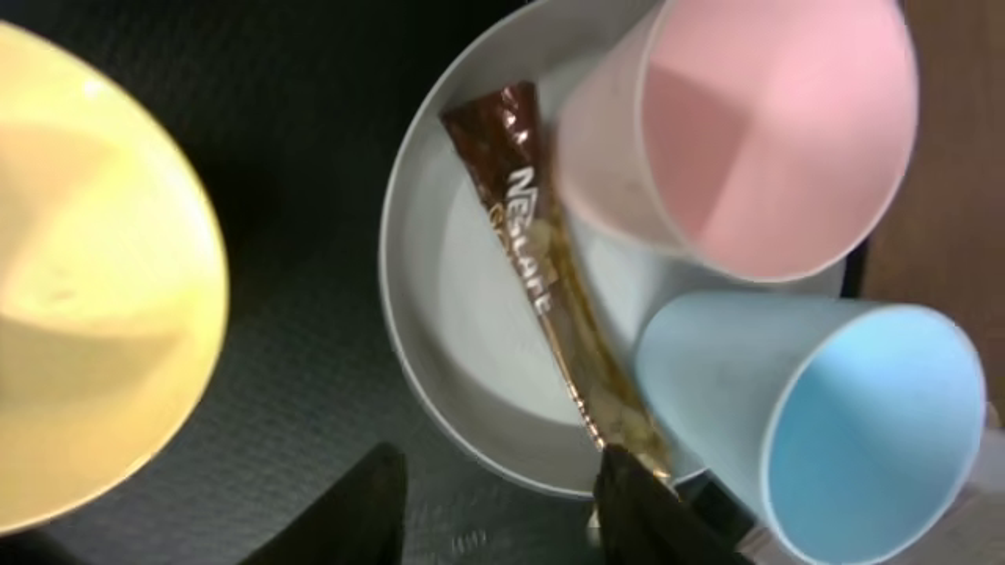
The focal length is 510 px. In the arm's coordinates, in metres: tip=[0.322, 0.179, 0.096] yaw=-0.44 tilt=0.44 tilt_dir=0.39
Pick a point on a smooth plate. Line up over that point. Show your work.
Smooth plate: at (456, 339)
Spot straight below the gripper: (420, 349)
Gap right in the image ≈ 0.014 m
Gap up in the image ≈ 0.002 m
Image right, in the arm's axes = (cos(yaw), sin(yaw)) = (cos(-0.44), sin(-0.44)) = (0.905, -0.426)
Image up, in the arm's axes = (-sin(yaw), cos(yaw)) = (0.426, 0.905)
Move = gap right × image right + gap up × image up = 0.014 × (0.905, -0.426) + 0.002 × (0.426, 0.905) = (0.014, -0.004) m
New position = tip + move = (0.322, 0.179) + (0.014, -0.004) = (0.336, 0.175) m
Distance to move = √(0.014² + (-0.004)²) = 0.015 m
Lined up to begin with (within 0.02 m)? 0.015 < 0.02, so yes
